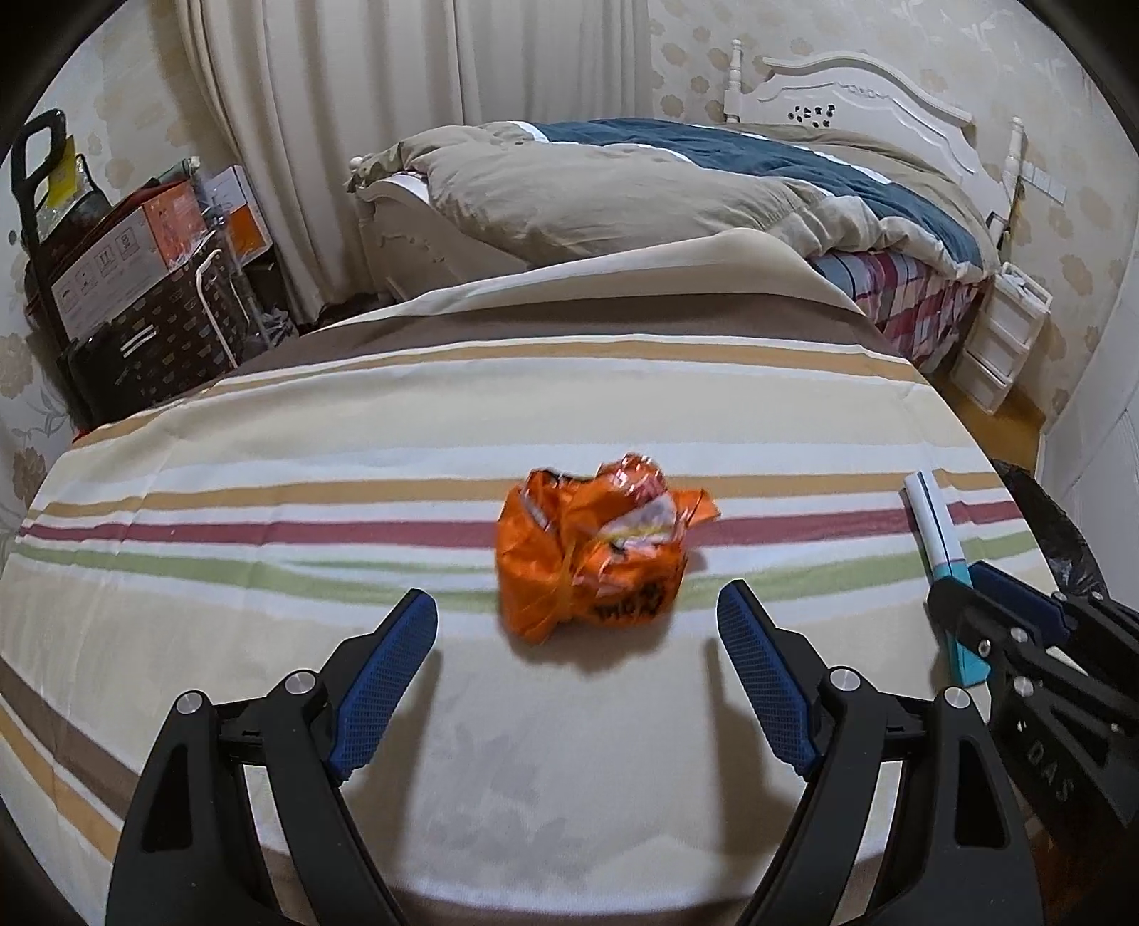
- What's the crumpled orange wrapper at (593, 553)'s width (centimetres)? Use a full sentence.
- From the image, the width of the crumpled orange wrapper at (593, 553) is estimated at 5.2 cm.
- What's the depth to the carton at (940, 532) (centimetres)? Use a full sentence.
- From the viewpoint of this photo, the carton at (940, 532) is 12.8 cm away.
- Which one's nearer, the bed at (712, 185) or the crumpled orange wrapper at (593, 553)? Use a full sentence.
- Weighing the bed at (712, 185) against the crumpled orange wrapper at (593, 553) for camera distance, the nearer is the crumpled orange wrapper.
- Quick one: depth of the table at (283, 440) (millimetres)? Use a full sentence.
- The camera is separated from the table at (283, 440) by 184 mm.
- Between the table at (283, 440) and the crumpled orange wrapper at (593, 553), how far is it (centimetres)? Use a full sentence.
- The crumpled orange wrapper at (593, 553) and the table at (283, 440) sit about 17.2 cm from each other.
